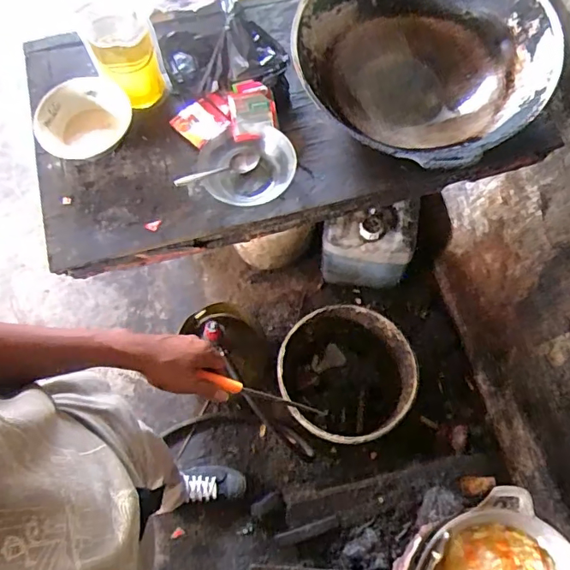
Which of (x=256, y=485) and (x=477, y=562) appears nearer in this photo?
(x=477, y=562)

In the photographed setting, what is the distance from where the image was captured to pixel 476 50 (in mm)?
906

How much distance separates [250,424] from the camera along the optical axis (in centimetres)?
139.8

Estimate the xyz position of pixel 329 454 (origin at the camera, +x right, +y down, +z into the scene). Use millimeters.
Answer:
(124, 470, 1381)

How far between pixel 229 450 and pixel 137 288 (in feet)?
1.858

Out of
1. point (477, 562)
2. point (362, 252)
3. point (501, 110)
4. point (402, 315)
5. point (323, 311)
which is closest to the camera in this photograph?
point (477, 562)

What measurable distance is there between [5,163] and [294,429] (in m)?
1.239

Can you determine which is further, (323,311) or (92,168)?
(323,311)

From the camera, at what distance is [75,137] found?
2.737ft

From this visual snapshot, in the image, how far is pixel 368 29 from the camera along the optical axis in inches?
36.89

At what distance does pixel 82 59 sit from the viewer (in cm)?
92.0

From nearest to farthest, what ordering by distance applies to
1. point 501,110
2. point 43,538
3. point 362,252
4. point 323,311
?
1. point 43,538
2. point 501,110
3. point 323,311
4. point 362,252

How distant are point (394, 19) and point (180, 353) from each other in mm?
746

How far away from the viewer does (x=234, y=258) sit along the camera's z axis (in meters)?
1.534

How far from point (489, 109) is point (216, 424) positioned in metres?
1.033

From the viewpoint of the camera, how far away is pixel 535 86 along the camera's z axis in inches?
31.25

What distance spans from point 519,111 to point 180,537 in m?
1.236

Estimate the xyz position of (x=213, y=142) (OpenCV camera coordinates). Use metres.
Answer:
(-0.123, -0.244, 0.855)

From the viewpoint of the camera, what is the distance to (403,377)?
3.852ft

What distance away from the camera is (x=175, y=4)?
95.2 centimetres

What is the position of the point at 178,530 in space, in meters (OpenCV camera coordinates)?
(-0.277, 0.637, 1.296)

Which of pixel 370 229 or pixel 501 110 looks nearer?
pixel 501 110

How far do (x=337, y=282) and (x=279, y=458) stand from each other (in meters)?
0.543
